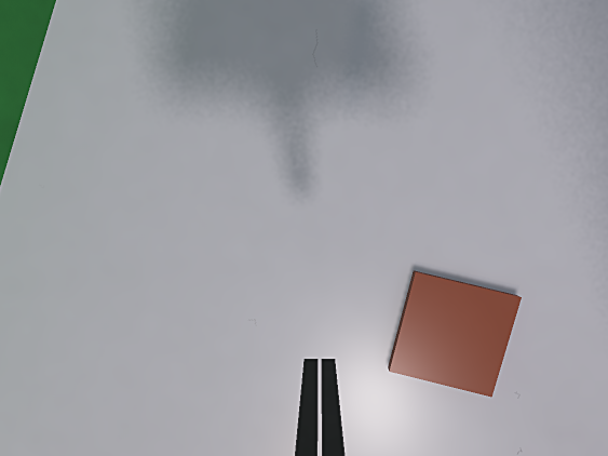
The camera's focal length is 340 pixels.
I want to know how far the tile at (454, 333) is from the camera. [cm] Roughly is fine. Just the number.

19

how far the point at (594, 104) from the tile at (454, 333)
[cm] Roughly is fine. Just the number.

15

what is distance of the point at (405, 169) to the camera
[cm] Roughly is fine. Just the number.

19

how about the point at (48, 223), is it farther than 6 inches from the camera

Yep

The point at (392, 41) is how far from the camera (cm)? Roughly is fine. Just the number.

19

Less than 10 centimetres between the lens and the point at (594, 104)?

Nope

